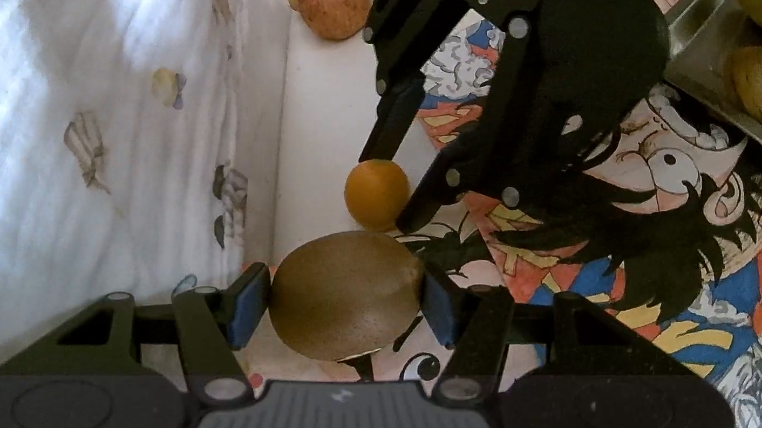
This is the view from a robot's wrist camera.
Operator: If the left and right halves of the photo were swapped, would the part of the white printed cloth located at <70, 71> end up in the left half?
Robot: no
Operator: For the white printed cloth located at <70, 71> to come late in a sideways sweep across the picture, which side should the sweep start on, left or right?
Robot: right
